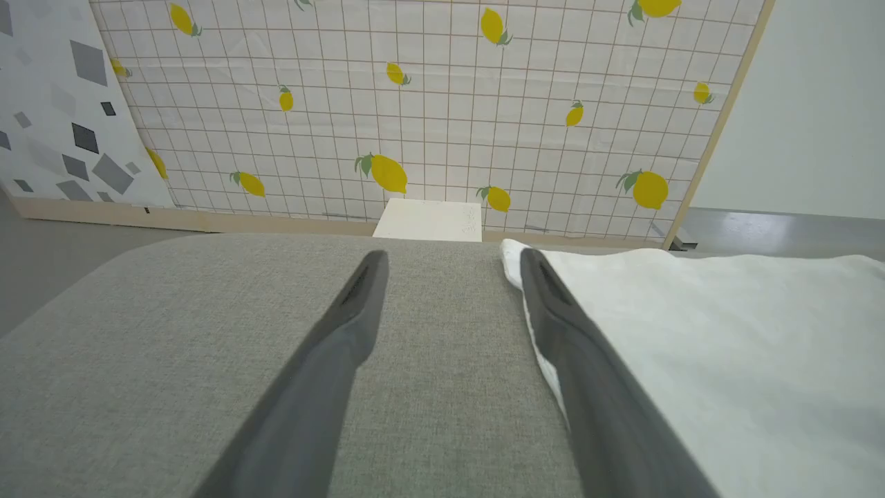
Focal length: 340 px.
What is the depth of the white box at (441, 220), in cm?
74.8
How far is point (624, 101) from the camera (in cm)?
66.5
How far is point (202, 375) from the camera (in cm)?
18.2
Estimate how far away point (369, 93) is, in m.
0.695
